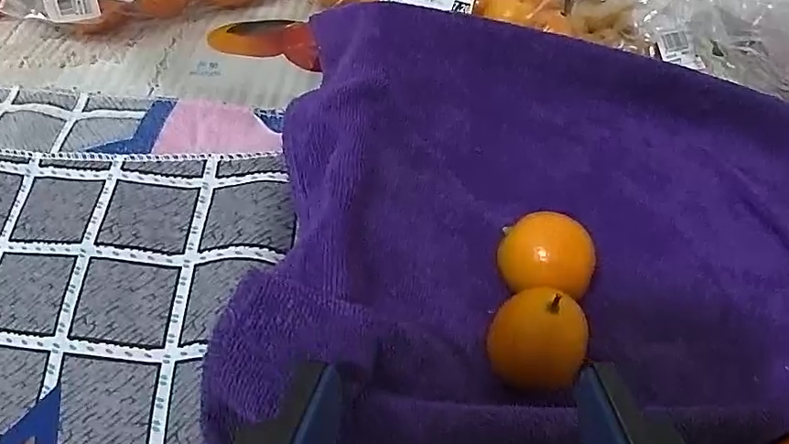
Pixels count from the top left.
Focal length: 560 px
The span of the small orange at pixel (x=537, y=338) from edge to edge is 31 millimeters.
Between the small orange at pixel (x=537, y=338) and the purple towel at pixel (x=725, y=205), the distance is 169 millimeters.
